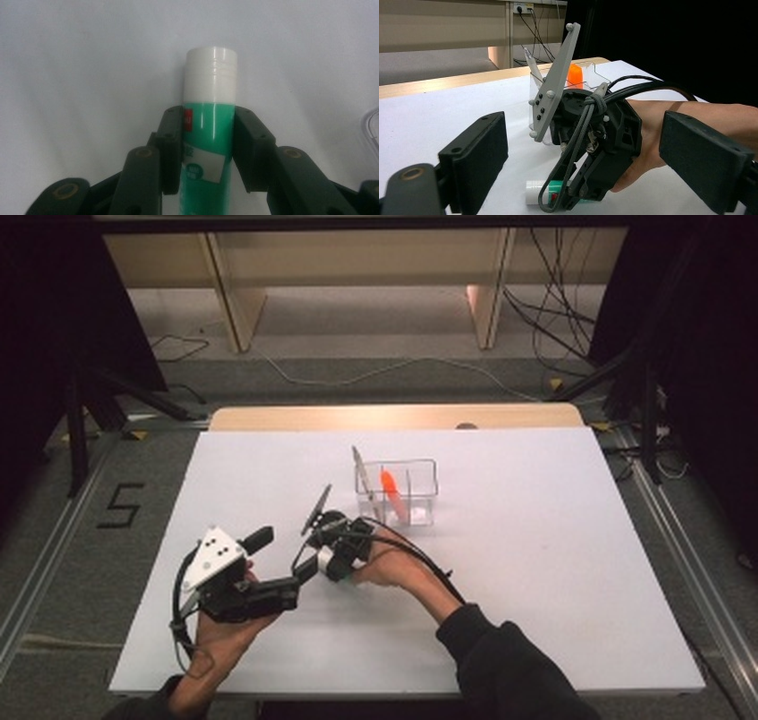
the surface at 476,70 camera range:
7 ft
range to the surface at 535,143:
1 ft
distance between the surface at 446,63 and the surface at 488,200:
7 ft
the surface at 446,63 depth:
7 ft
